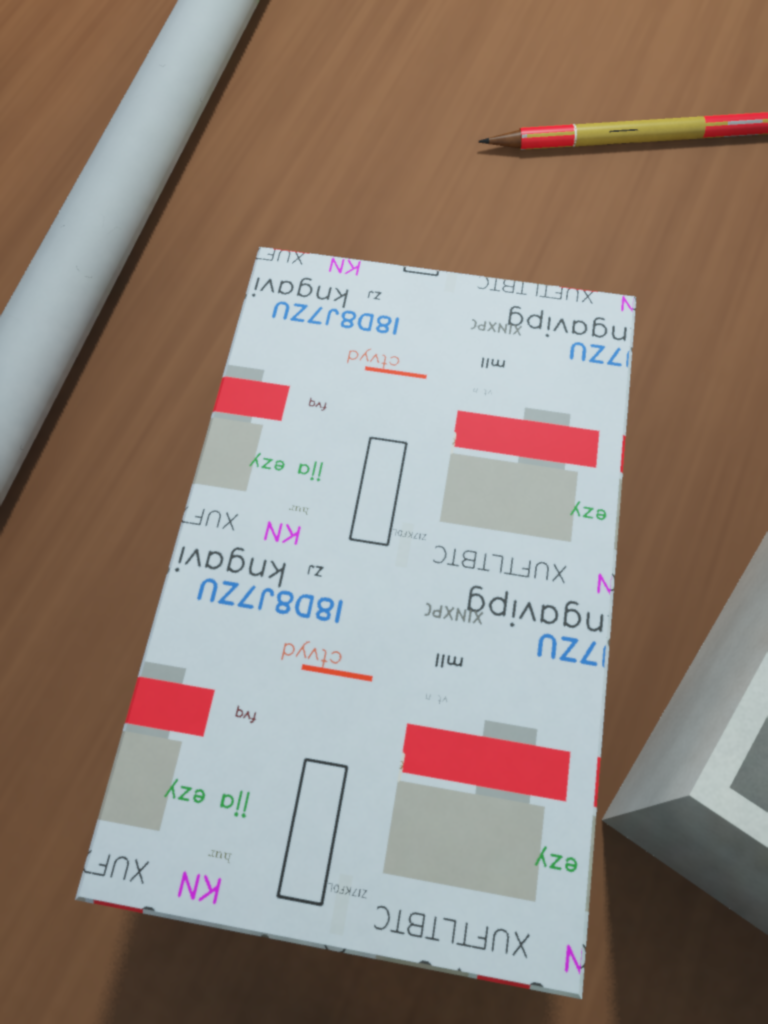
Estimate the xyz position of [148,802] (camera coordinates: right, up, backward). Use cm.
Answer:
(-4.6, -5.7, -17.3)

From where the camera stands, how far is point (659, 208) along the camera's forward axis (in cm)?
30.8

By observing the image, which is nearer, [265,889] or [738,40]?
[265,889]

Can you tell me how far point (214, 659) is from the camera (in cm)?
18.4

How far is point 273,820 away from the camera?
0.172 m

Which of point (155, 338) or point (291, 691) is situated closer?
point (291, 691)

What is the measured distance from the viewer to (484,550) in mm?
193

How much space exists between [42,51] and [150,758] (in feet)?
0.966

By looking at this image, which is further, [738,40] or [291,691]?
[738,40]

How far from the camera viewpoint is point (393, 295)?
21.9cm

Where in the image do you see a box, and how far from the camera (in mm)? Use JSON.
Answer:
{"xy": [386, 628], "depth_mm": 186}

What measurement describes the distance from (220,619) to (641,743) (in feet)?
0.403

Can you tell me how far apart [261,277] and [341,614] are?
9.0 cm

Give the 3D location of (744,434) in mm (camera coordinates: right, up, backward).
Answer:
(112, 24, -273)

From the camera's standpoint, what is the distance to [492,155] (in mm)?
318

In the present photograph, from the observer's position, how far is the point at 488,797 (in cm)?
17.3

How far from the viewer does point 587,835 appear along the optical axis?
6.69 inches

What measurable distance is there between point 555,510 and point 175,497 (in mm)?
125
